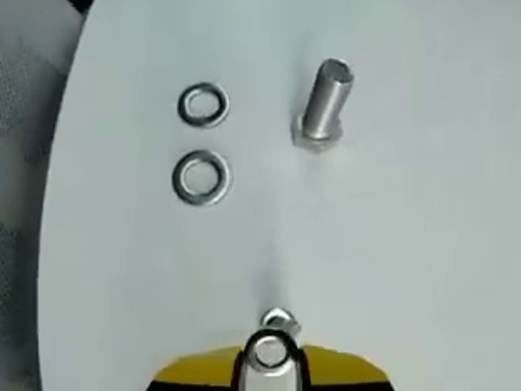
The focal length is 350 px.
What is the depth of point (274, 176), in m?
0.22
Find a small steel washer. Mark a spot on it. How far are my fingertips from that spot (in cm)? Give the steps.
Where the fingertips would meet: at (284, 337), depth ≈ 12.8 cm
Small steel washer: at (209, 121), depth ≈ 23.3 cm
Forward = object depth - fingertip depth = 23.3 - 12.8 = 10.5 cm
Right of the fingertips ≈ -4.2 cm
Down from the fingertips ≈ -10.4 cm
Distance = √(forward² + right² + down²) = √(10.5² + (-4.2)² + (-10.4)²) = 15.4 cm
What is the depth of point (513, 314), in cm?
19.8
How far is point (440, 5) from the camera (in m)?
0.29
